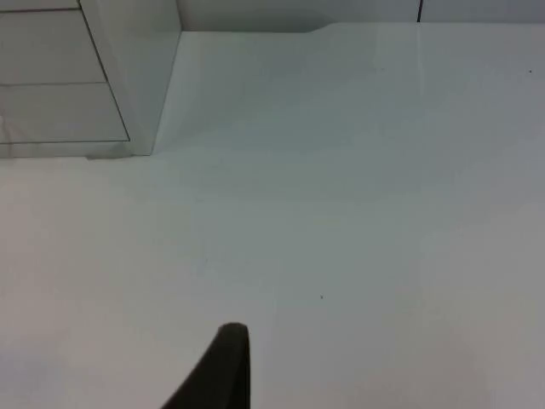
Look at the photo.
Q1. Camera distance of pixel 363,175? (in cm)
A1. 52.9 cm

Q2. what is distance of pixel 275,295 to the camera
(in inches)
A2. 17.5 in

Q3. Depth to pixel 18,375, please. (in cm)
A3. 41.3 cm

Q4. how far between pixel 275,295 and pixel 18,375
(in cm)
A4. 21.3 cm

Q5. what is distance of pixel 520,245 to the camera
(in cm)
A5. 46.0 cm

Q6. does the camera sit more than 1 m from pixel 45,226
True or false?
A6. false

